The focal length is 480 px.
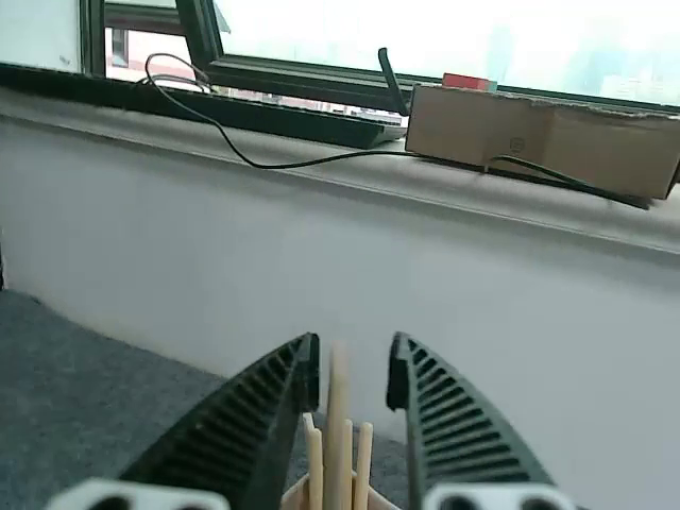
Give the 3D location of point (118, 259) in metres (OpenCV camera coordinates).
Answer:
(-0.261, 0.005, 0.537)

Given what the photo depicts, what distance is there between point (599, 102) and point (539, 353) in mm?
404

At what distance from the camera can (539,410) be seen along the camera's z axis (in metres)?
0.399

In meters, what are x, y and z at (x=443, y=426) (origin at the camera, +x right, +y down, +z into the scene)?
(0.017, 0.032, 0.091)

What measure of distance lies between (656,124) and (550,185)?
2.65 inches

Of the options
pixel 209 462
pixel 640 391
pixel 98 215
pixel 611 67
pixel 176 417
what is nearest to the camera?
pixel 209 462

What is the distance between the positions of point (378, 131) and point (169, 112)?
0.190 m

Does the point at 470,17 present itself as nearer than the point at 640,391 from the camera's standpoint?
No

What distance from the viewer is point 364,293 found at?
0.431 meters

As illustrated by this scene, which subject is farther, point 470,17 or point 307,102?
point 307,102

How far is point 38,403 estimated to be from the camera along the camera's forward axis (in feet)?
1.497

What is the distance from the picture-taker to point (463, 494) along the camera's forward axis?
7.2 centimetres

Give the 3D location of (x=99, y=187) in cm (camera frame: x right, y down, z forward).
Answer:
(-27.2, -7.3, 51.7)

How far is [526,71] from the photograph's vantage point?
2.137ft

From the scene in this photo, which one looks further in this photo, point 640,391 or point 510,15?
point 510,15

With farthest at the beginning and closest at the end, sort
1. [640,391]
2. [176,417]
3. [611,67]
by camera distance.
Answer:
1. [611,67]
2. [176,417]
3. [640,391]

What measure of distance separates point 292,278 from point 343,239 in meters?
0.069

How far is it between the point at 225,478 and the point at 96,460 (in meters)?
0.398

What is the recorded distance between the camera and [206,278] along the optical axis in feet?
1.631

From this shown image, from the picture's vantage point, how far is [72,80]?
0.449m

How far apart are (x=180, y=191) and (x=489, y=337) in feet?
1.063

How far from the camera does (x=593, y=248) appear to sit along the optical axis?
0.344 meters

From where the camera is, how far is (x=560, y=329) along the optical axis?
372 mm
